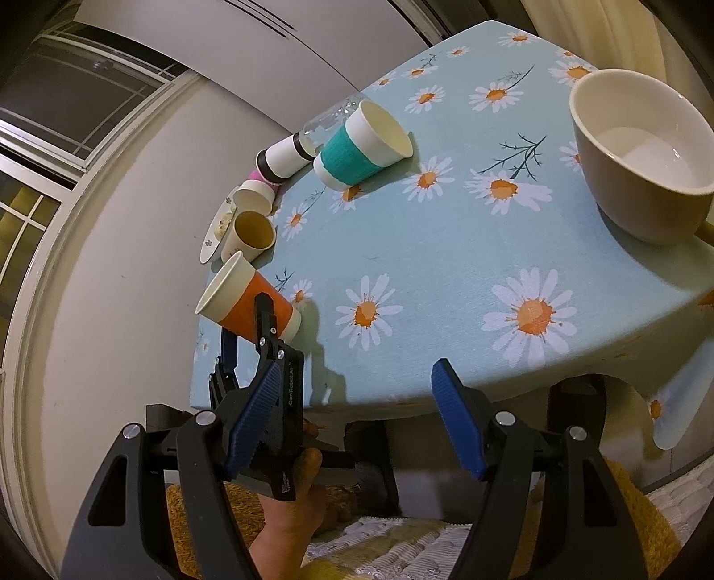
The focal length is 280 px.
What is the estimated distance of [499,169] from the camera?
0.178 meters

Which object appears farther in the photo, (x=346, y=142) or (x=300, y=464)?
(x=346, y=142)

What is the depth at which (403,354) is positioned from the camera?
189 mm

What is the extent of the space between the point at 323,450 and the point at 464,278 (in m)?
0.203

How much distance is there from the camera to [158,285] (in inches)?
27.98

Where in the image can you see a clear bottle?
(330,121)

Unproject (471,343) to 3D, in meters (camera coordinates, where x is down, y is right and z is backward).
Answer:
(0.029, 0.073, -0.158)

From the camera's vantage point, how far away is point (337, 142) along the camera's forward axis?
24.2cm

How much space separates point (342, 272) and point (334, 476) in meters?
0.206

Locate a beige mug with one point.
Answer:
(643, 156)

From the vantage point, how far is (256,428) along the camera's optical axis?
0.084m

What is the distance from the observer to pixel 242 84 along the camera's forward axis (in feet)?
3.684

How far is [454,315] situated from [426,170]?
0.471ft

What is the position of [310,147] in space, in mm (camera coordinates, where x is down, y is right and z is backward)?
(-233, -68, -379)

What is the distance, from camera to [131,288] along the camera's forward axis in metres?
0.632

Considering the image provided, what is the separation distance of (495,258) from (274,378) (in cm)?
15.1

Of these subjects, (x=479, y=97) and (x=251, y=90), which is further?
(x=251, y=90)

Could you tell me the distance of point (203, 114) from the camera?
1006 mm

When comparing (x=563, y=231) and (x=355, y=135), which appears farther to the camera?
(x=355, y=135)
